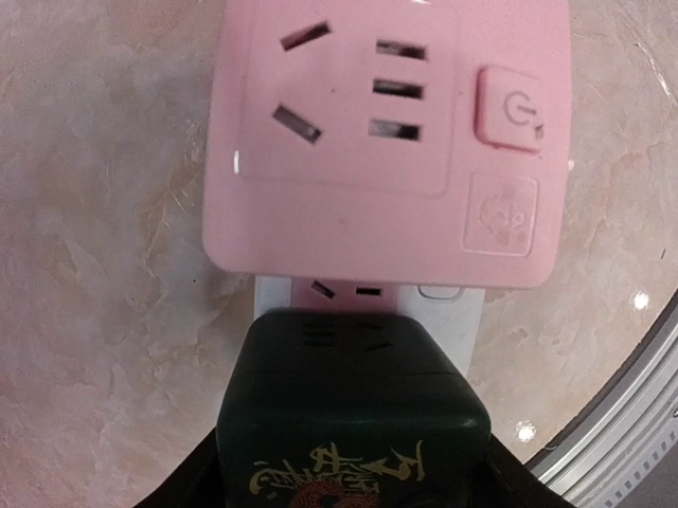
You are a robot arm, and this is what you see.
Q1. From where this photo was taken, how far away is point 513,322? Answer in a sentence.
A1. Point 513,322 sits 0.158 metres from the camera.

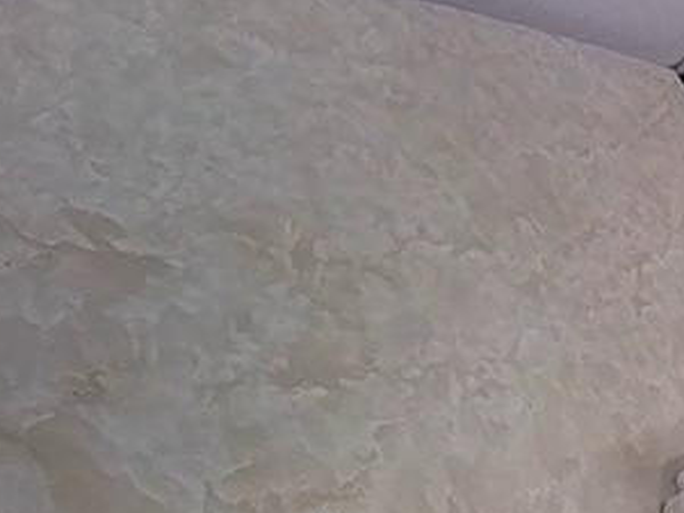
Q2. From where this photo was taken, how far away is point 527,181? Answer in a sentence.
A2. Point 527,181 sits 0.507 metres from the camera.

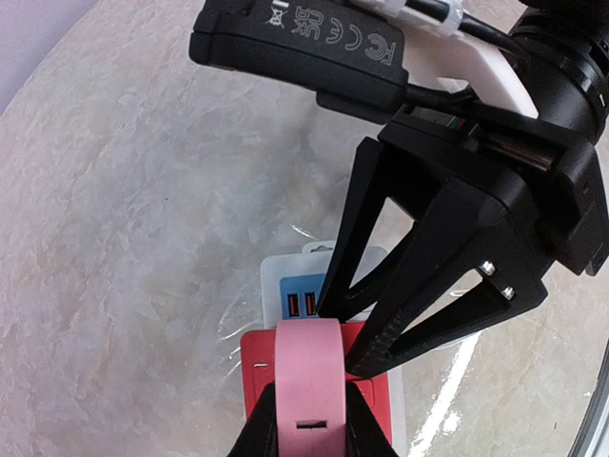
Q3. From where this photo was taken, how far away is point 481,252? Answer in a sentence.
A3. Point 481,252 sits 0.080 metres from the camera.

